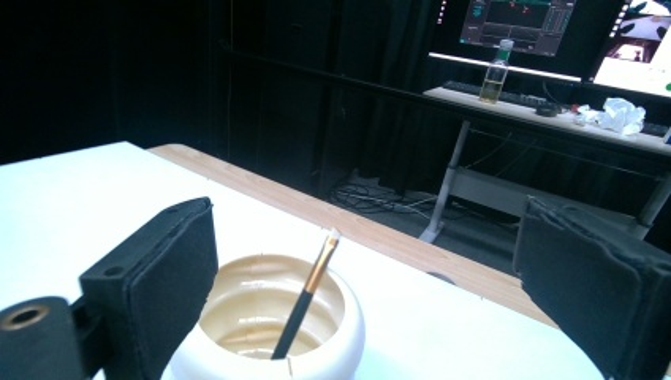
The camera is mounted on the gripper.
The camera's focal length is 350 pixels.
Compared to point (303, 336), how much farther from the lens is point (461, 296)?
123 millimeters
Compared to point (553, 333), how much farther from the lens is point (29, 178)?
95 millimeters
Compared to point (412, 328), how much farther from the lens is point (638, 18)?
890 millimeters
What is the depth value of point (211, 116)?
1441 millimeters
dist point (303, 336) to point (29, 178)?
426 millimeters
